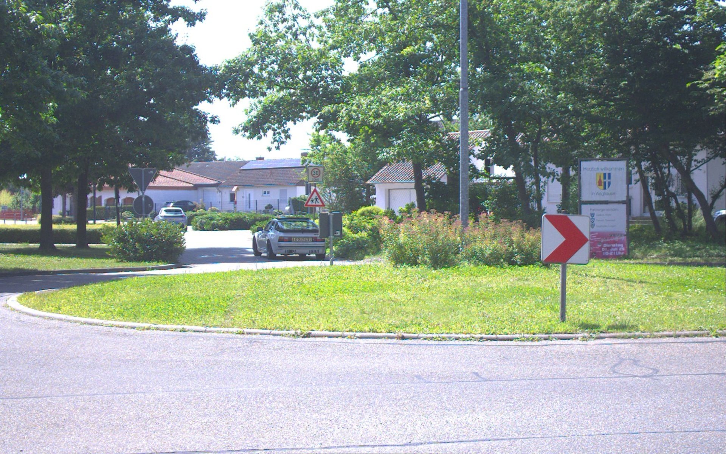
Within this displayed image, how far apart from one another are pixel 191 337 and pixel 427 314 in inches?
108

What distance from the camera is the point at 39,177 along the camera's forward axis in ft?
155

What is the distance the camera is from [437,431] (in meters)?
8.36

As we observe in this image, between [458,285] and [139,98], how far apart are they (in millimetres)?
25543

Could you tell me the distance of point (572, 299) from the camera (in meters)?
16.0

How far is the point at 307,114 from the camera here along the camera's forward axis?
46.2 m

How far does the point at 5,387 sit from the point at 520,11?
32.2 meters

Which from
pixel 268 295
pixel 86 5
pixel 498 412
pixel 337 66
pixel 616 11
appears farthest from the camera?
pixel 337 66

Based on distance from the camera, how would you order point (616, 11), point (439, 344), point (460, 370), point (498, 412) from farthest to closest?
point (616, 11) > point (439, 344) > point (460, 370) > point (498, 412)

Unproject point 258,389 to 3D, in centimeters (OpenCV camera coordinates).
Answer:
(-80, 129, 1007)

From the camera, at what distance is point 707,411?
902 cm

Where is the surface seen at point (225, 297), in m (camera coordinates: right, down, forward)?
(-1.72, 0.95, 16.49)

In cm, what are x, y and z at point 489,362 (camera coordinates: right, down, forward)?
(114, 123, 1150)

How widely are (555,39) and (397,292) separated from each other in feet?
75.6

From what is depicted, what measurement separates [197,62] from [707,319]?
2895 cm

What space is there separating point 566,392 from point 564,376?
787mm

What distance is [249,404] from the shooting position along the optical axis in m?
9.34

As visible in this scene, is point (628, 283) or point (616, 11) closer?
point (628, 283)

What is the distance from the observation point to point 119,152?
4280cm

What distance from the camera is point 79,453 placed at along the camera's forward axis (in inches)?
303

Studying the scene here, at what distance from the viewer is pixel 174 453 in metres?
7.67

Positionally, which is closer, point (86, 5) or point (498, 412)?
point (498, 412)

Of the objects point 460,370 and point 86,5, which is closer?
point 460,370
